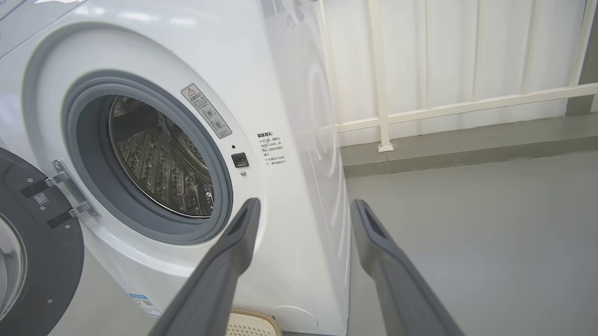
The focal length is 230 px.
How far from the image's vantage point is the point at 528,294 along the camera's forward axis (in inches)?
18.55

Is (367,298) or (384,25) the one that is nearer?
(367,298)

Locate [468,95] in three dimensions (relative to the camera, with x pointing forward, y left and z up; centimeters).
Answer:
(94.2, -71.7, 30.7)

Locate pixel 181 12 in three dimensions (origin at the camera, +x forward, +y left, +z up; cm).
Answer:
(23.7, 12.3, 16.6)

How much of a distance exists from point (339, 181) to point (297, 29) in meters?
0.37

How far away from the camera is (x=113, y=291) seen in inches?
31.13

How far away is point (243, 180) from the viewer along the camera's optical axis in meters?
0.35

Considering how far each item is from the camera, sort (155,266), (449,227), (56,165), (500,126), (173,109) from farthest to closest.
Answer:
(500,126)
(449,227)
(155,266)
(56,165)
(173,109)

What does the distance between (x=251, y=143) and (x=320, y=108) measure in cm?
20.1

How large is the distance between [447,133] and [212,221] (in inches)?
45.39

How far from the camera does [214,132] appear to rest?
321 millimetres

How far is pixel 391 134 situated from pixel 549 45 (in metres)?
0.66

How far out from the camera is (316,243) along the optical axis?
355 mm

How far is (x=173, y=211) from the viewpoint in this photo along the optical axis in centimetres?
52.7

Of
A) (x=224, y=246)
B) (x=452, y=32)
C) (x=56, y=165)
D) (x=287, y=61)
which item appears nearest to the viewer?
(x=224, y=246)

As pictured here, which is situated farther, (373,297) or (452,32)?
(452,32)

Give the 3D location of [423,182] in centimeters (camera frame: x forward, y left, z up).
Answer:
(92.9, -51.1, -5.7)

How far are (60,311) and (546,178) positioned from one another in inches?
55.22

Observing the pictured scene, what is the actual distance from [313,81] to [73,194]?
0.51 meters

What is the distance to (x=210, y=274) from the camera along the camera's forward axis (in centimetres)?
6.8

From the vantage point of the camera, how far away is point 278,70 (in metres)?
0.25

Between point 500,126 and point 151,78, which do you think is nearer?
point 151,78

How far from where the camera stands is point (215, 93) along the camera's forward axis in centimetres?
28.9
